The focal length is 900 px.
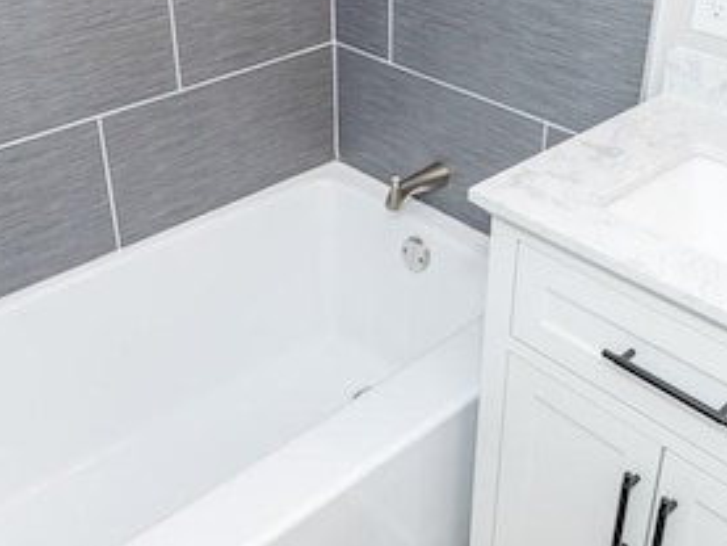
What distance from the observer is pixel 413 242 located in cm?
192

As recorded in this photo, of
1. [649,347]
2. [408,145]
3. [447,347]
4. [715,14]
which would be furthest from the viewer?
[408,145]

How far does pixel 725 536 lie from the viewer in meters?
1.14

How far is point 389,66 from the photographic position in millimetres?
1867

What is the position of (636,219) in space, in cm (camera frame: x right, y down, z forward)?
(37, -8, 124)

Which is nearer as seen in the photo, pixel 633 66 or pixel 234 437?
pixel 633 66

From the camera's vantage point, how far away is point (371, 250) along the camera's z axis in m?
2.04

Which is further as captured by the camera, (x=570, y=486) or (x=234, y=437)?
(x=234, y=437)

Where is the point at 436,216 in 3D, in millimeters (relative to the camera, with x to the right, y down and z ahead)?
(155, -122, 1902)

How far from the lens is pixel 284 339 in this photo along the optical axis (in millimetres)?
2127

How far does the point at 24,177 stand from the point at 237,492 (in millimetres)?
707

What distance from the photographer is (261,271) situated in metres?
2.04

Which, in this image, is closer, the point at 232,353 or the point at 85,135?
the point at 85,135

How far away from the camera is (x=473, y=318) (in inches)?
72.9

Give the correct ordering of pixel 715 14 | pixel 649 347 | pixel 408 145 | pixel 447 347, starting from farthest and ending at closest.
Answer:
pixel 408 145 → pixel 447 347 → pixel 715 14 → pixel 649 347

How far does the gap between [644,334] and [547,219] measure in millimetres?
178

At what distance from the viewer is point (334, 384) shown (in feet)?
6.84

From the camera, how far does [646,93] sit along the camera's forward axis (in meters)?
1.44

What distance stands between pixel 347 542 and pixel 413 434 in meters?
0.18

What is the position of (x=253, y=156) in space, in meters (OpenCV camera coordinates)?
(-0.24, -0.26, 1.96)

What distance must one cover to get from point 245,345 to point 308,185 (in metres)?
0.39

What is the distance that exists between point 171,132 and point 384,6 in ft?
1.65

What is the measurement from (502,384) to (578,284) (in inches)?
9.9
